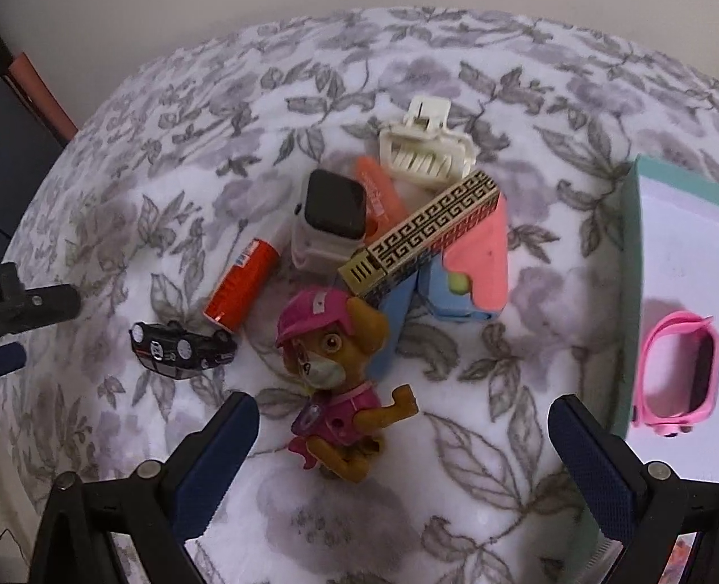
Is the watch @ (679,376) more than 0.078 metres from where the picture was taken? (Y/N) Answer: Y.
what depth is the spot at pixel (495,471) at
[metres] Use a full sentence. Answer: Looking through the camera, the spot at pixel (495,471) is about 0.131 metres away.
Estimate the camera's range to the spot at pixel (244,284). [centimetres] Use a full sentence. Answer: The distance from the camera to the spot at pixel (244,284) is 18.3 centimetres.
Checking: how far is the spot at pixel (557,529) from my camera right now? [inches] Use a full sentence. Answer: Along the camera's viewing axis, the spot at pixel (557,529) is 4.4 inches out.
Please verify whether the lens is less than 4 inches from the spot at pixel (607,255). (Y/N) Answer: N.
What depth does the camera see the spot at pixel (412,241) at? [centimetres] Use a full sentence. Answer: In this image, the depth of the spot at pixel (412,241) is roughly 14.2 centimetres.
